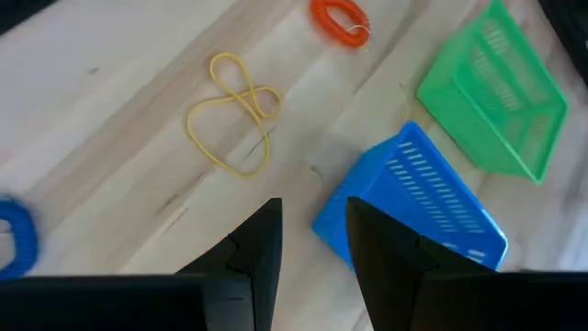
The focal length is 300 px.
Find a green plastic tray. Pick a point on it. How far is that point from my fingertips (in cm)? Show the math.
Where the fingertips would meet: pixel (320, 215), depth ≈ 10.9 cm
Green plastic tray: pixel (491, 95), depth ≈ 35.0 cm
Ahead = object depth − fingertip depth = 35.0 − 10.9 = 24.1 cm
Right of the fingertips ≈ 22.5 cm
Down from the fingertips ≈ -10.1 cm
Straight-line distance = √(ahead² + right² + down²) = √(24.1² + 22.5² + (-10.1)²) = 34.5 cm
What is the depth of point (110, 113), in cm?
19.2
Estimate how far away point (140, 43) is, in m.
0.20
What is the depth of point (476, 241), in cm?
27.2
